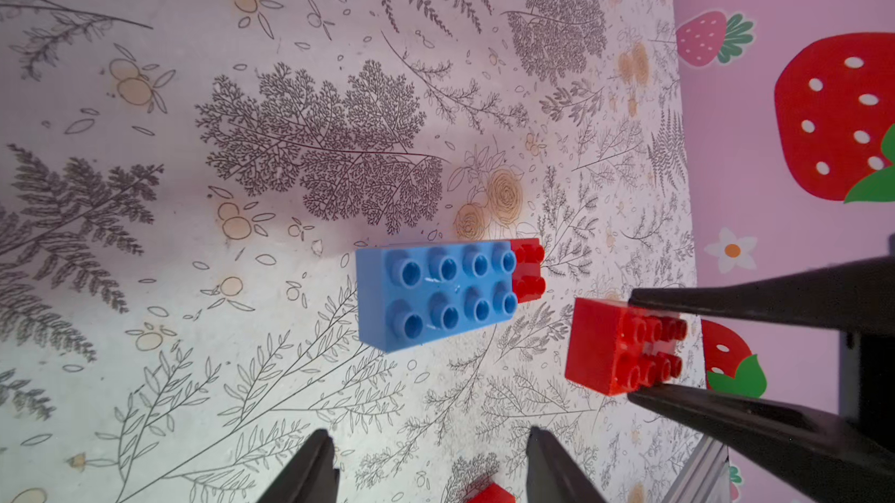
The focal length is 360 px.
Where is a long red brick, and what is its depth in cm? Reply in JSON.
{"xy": [625, 347], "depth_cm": 14.3}
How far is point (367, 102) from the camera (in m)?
0.203
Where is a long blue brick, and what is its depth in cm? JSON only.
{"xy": [436, 294], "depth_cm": 12.9}
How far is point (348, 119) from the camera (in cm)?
19.6
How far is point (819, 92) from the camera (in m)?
0.428
